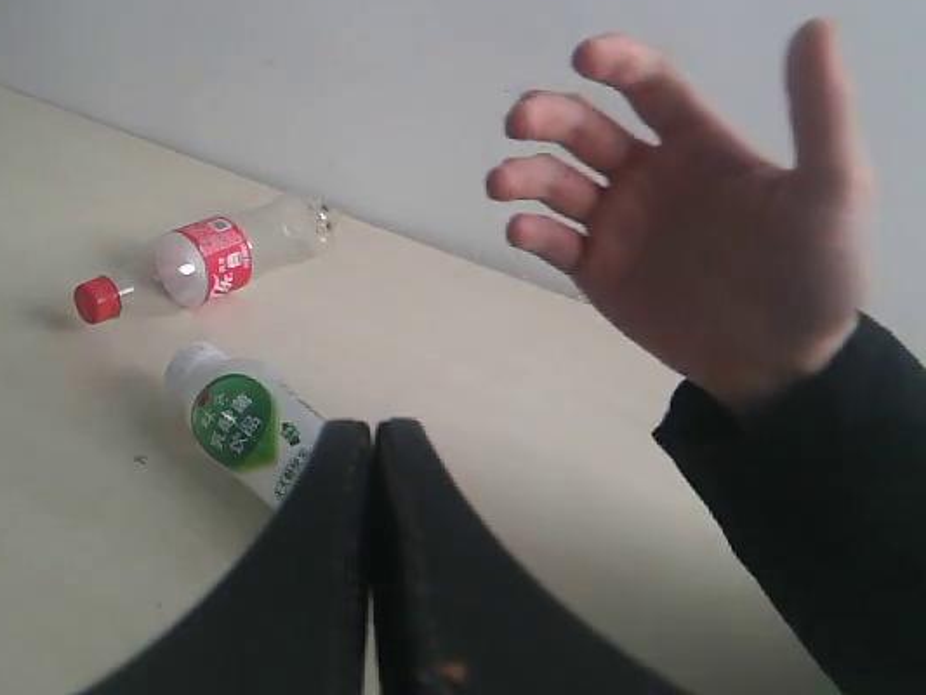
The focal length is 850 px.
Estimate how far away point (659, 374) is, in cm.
68.1
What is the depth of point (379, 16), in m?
0.736
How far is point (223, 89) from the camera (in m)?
0.841
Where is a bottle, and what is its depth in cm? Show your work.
Location: (214, 256)
Edges: (190, 224), (221, 294)
Apparent size = sqrt((221 - 190)**2 + (294 - 224)**2) = 77 px
Physical size ~ 5.7 cm
Depth = focal length * physical size / apparent size = 850 * 5.7 / 77 = 62.9 cm
